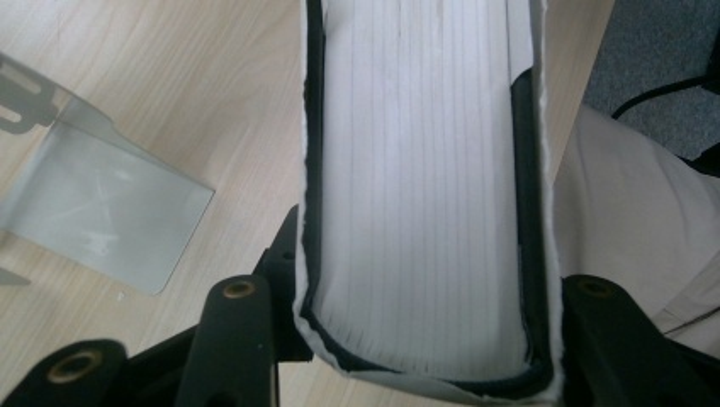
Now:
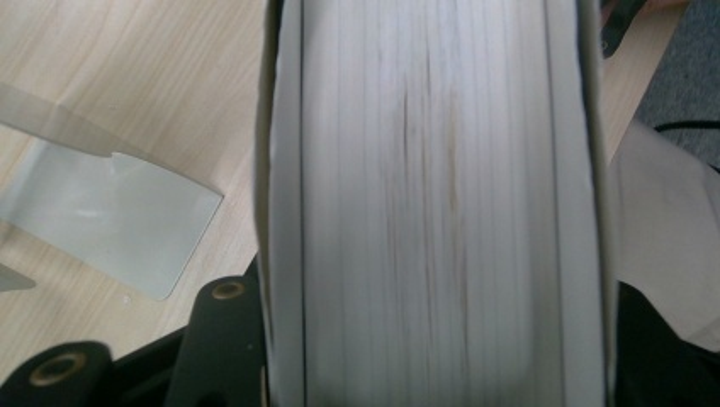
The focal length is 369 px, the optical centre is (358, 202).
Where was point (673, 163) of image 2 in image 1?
[630, 144]
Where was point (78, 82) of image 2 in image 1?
[77, 97]
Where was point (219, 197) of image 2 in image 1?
[211, 192]
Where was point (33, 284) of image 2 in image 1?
[29, 282]
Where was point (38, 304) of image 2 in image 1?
[31, 307]
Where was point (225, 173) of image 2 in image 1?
[215, 170]
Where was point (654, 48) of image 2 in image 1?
[593, 40]
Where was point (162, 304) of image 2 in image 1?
[156, 298]
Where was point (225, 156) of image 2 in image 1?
[215, 155]
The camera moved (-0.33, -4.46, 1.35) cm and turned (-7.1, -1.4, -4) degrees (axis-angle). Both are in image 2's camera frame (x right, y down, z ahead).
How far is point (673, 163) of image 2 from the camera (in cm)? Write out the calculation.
Same point in image 1: (630, 144)
Lens distortion: small
Corrected for the turn = (630, 144) rotated by (7.1, 1.4, 4) degrees = (656, 115)
Disparity in y = 115 − 163 = -48 px
Pixels from centre = 115 − 202 = -87 px
Depth = (focal length × move down − pixels from centre × move ahead) / disparity = (369 × (-4.46) − (-87) × 1.35) / (-48) = (-1645.74 − (-117.45)) / (-48) = -1528.29 / (-48) = 31.8 cm
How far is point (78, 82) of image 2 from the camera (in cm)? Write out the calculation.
Same point in image 1: (77, 97)
Lens distortion: small
Corrected for the turn = (77, 97) rotated by (7.1, 1.4, 4) degrees = (88, 28)
Disparity in y = 28 − 82 = -54 px
Pixels from centre = 28 − 202 = -174 px
Depth = (focal length × move down − pixels from centre × move ahead) / disparity = (369 × (-4.46) − (-174) × 1.35) / (-54) = (-1645.74 − (-234.9)) / (-54) = -1410.84 / (-54) = 26.1 cm
